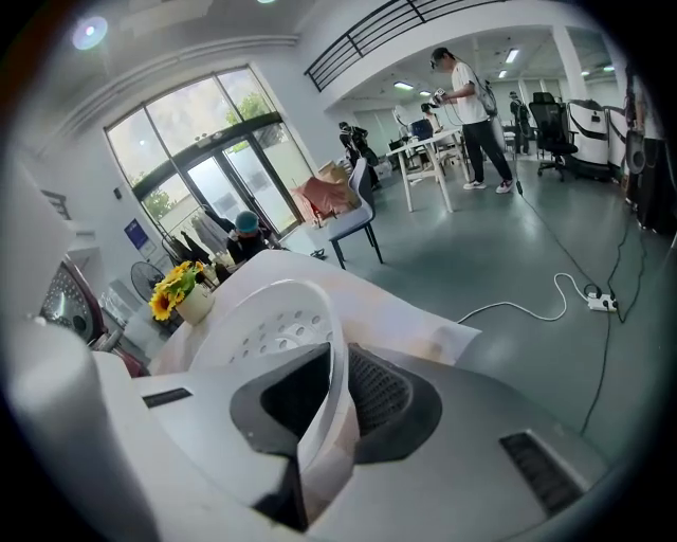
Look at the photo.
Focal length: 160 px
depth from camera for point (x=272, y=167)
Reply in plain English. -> Point (x=272, y=167) appears at a camera distance of 3.11 m.
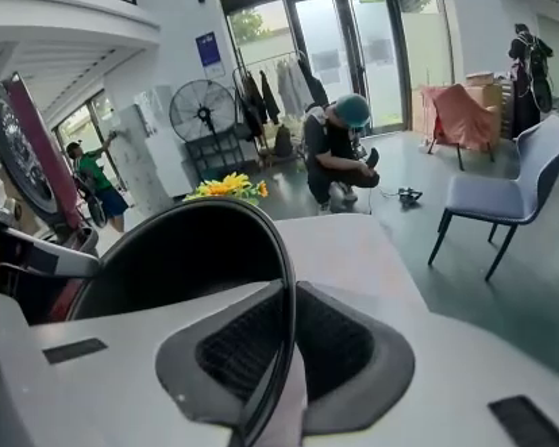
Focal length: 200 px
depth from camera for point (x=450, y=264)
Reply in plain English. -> Point (x=450, y=264) appears at a camera distance of 0.94 m.
